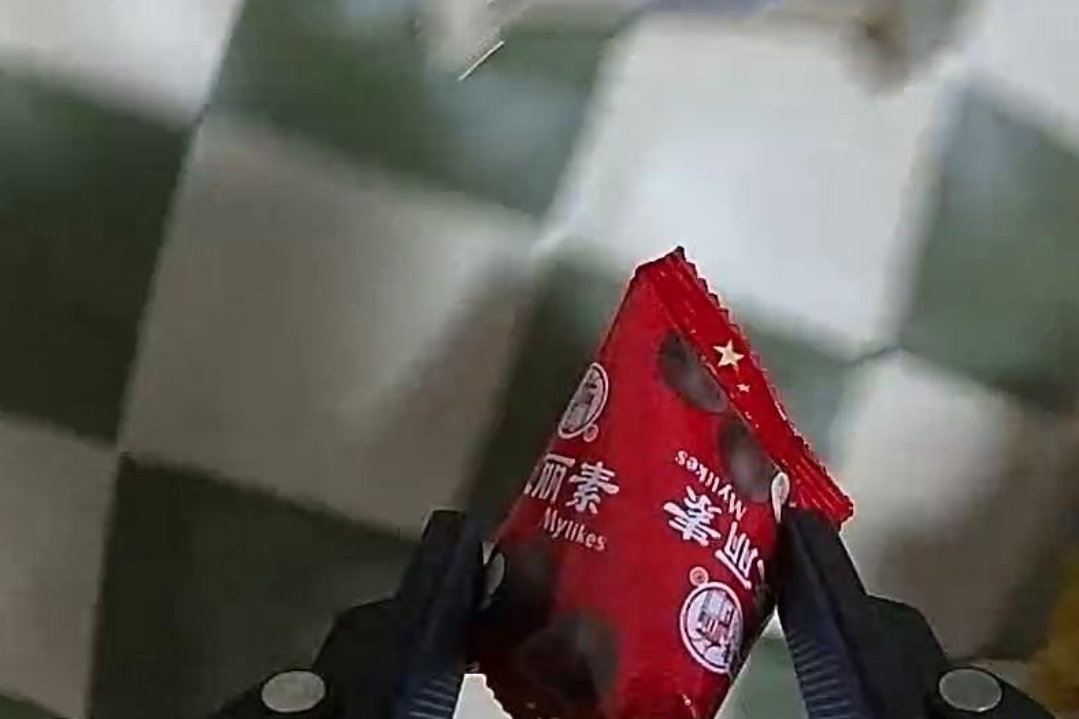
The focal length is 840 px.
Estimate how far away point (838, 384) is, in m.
0.181
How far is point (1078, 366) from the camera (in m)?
0.196
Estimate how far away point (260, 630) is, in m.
0.162
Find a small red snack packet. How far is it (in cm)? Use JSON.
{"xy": [630, 564], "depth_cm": 9.9}
